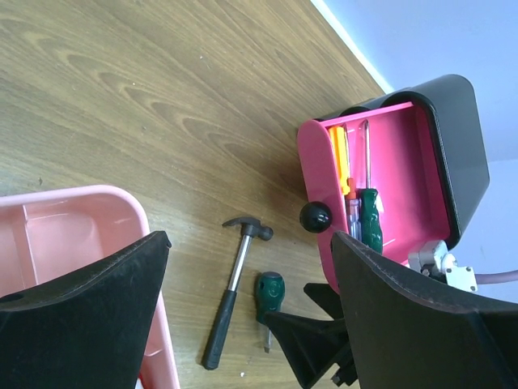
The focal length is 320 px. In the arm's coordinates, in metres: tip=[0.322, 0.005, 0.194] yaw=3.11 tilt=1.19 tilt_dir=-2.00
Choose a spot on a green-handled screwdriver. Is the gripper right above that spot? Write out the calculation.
Green-handled screwdriver: pixel (270, 289)
Spot straight below the gripper: (113, 242)
Error right in the image ~ 0.168 m
Error up in the image ~ -0.054 m
Image right, in the arm's axes = (cos(yaw), sin(yaw)) = (cos(3.11), sin(3.11)) = (-1.000, 0.032)
Image up, in the arm's axes = (-sin(yaw), cos(yaw)) = (-0.032, -1.000)
Move = error right * image right + error up * image up = 0.168 * (-1.000, 0.032) + (-0.054) * (-0.032, -1.000) = (-0.166, 0.059) m
Goal = tip + move = (0.322, 0.005) + (-0.166, 0.059) = (0.156, 0.064) m
Length of the move = sqrt((-0.166)**2 + 0.059**2) = 0.176 m
Lined up (within 0.02 m)? 0.176 >= 0.02, so no
